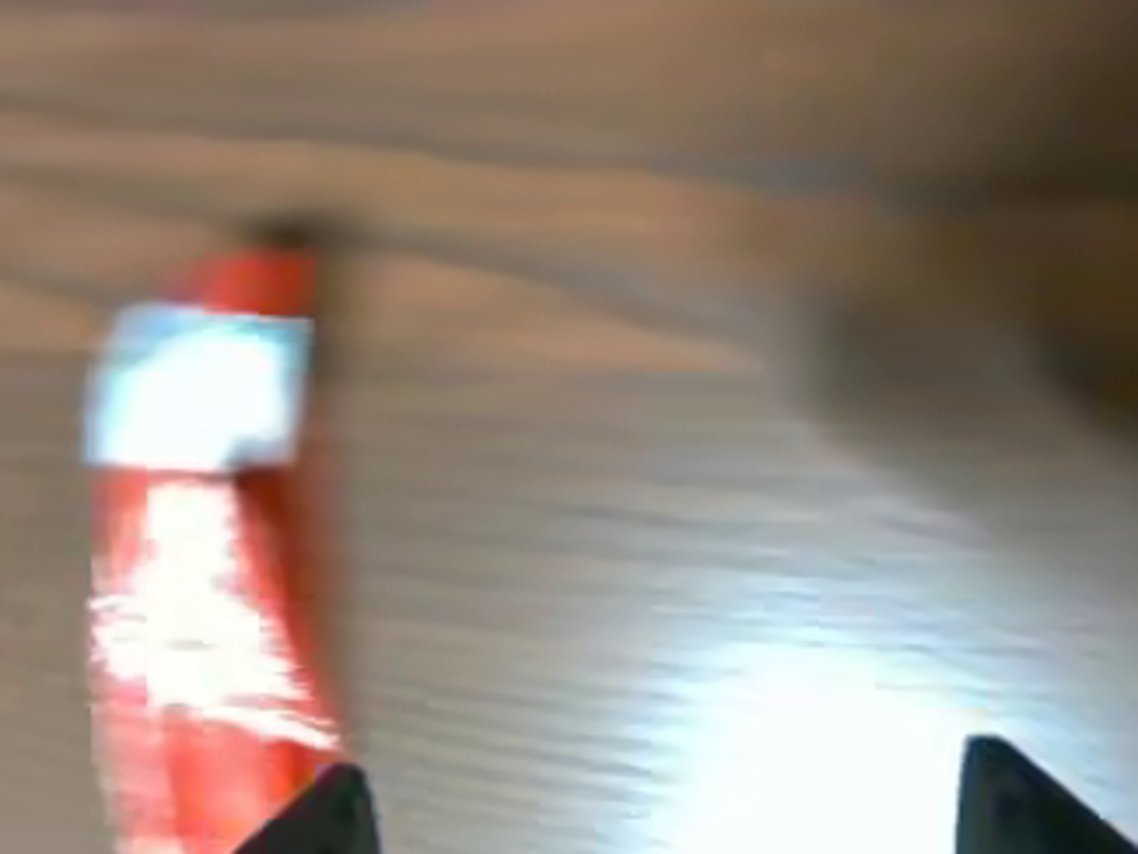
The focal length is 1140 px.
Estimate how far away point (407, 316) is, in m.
0.17
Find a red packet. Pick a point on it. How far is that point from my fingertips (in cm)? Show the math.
Where the fingertips would meet: at (638, 853), depth ≈ 9.5 cm
Red packet: at (218, 733), depth ≈ 17.7 cm
Ahead = object depth − fingertip depth = 17.7 − 9.5 = 8.2 cm
Right of the fingertips ≈ -6.6 cm
Down from the fingertips ≈ 1.2 cm
Straight-line distance = √(ahead² + right² + down²) = √(8.2² + (-6.6)² + 1.2²) = 10.6 cm
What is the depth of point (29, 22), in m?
0.19
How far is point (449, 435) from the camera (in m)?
0.17
